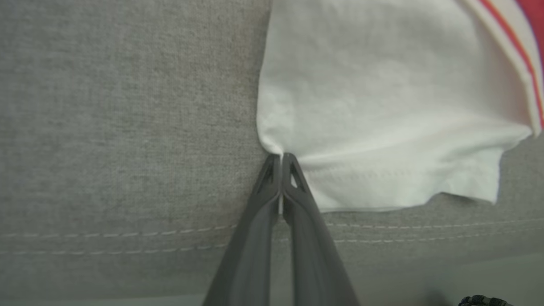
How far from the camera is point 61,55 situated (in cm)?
7.4

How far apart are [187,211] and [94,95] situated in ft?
0.174

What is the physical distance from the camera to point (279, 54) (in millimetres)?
86

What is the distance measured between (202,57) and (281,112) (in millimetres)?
38

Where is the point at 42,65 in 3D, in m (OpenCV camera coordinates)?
(-0.081, -0.031, 0.072)

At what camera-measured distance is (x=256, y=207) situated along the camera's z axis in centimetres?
7.3

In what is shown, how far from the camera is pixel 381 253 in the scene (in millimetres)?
114

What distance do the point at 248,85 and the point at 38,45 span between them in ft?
0.251

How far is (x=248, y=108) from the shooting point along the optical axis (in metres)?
0.086

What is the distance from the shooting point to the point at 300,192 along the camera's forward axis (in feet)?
0.258

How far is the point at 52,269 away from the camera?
76 mm

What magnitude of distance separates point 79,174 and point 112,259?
33 millimetres

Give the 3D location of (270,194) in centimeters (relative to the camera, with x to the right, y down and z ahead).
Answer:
(-0.1, 1.5, 7.7)

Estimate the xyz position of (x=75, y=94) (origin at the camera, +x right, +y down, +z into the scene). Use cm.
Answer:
(-6.9, -2.1, 7.4)

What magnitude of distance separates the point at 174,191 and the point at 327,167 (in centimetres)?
6.4

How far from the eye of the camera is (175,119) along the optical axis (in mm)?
80

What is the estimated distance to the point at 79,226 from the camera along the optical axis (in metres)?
0.076

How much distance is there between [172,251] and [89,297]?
35 millimetres
